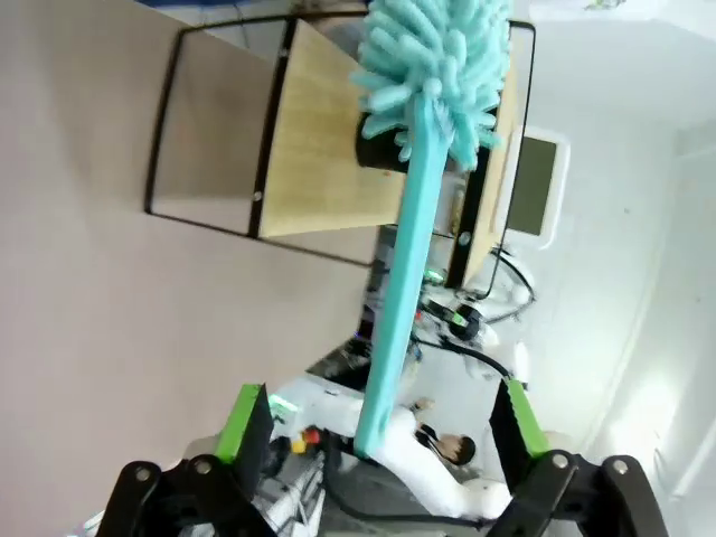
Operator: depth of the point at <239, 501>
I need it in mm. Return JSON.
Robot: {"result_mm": 88}
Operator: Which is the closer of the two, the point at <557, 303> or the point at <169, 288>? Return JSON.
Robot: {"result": "point at <169, 288>"}
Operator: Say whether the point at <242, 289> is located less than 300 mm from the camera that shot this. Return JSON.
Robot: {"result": false}
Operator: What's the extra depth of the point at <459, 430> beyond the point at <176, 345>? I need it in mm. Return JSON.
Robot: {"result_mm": 3213}
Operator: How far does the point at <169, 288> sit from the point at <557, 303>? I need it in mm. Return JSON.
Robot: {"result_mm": 3369}
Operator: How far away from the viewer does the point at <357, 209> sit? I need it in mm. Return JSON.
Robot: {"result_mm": 533}
